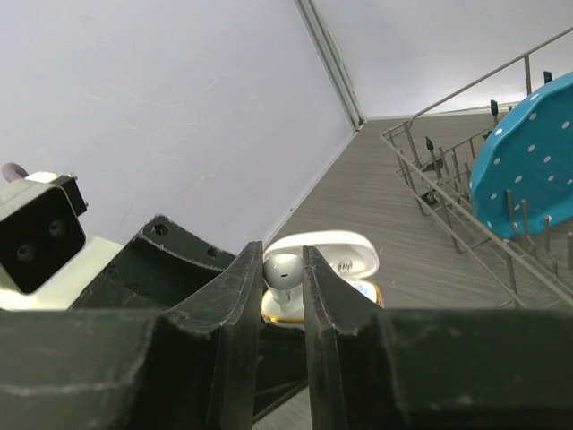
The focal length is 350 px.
What's the range from the camera to the point at (x=121, y=72) in mm?
560
distance camera the point at (x=142, y=66)
Measure in mm.
581
Which object lies further away from the lens, the point at (x=557, y=123) or the point at (x=553, y=228)?
point at (x=553, y=228)
Is the point at (x=79, y=25) nearer than 300 millimetres to the camera or not?
no
How far from the point at (x=142, y=66) is the point at (x=553, y=228) in mm?
653
Say the depth of the point at (x=169, y=36). Measure in mm.
601
